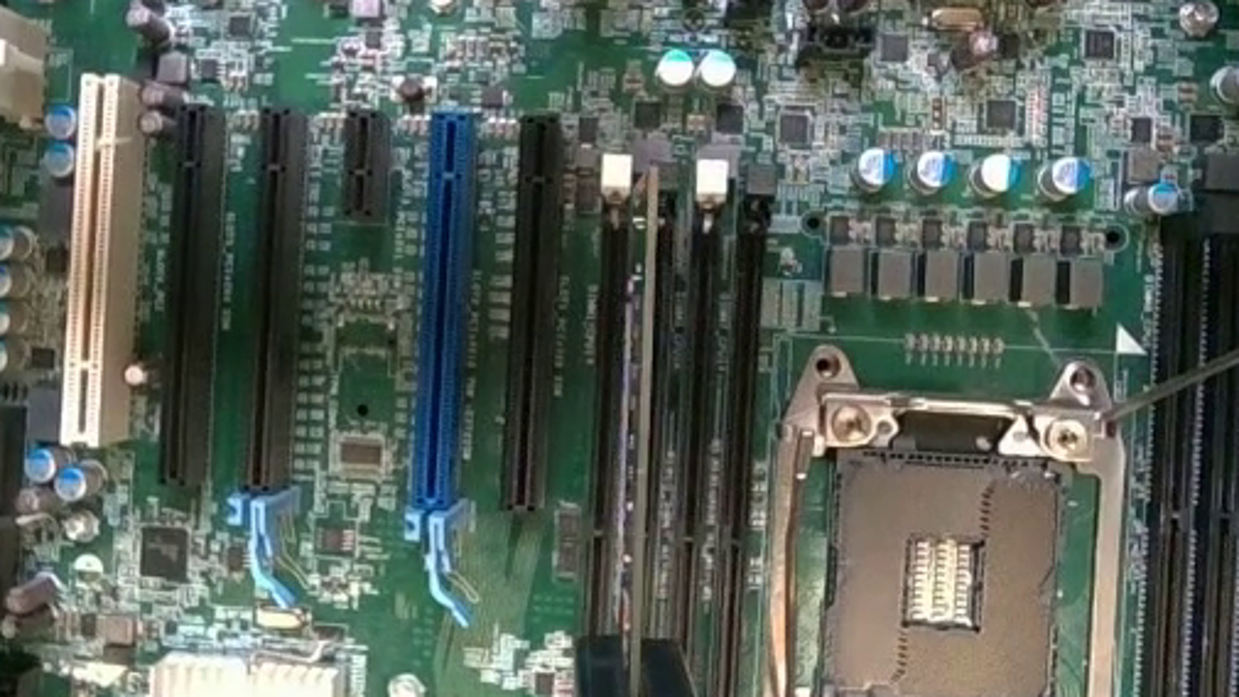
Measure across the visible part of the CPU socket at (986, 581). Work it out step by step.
True size ≈ 7.9 cm
Edge pixels: (768, 571), (1123, 588)
Size in the image = √((1123 - 768)² + (588 - 571)²) = 355 px
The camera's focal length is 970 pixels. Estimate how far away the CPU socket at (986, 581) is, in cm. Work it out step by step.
Depth = focal length · true size / size in the image = 970 · 7.9 / 355 = 21.6 cm
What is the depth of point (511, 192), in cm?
22.8
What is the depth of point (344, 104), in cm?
23.2
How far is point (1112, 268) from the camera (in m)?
0.216
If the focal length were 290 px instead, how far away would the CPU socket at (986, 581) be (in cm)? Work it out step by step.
Depth = focal length · true size / size in the image = 290 · 7.9 / 355 = 6.5 cm
